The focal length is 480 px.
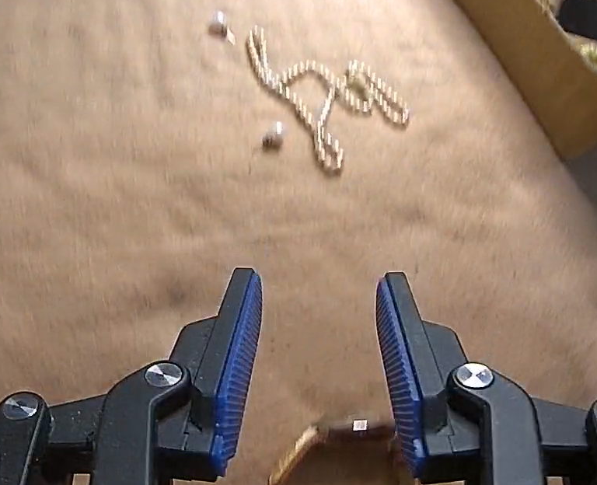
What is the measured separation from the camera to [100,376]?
0.171m

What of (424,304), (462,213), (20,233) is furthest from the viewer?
(462,213)

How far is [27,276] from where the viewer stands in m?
0.174

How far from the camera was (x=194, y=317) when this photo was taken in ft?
0.619

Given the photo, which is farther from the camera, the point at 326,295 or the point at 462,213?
the point at 462,213

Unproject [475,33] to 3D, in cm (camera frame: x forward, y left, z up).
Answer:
(29.7, -12.5, 14.4)

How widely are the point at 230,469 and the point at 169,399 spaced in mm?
111

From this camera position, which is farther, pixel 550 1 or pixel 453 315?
pixel 550 1

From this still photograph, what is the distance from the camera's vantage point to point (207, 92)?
22.5cm

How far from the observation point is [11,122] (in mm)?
192

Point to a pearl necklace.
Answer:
[326,96]

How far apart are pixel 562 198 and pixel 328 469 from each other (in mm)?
208

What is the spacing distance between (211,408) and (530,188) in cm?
24.2

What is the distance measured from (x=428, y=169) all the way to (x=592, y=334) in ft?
0.454

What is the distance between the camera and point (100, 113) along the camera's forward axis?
0.207 metres

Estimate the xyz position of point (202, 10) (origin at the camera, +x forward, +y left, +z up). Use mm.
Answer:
(243, 56, 129)

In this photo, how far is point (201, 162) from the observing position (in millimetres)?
212

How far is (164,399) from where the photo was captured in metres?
0.079
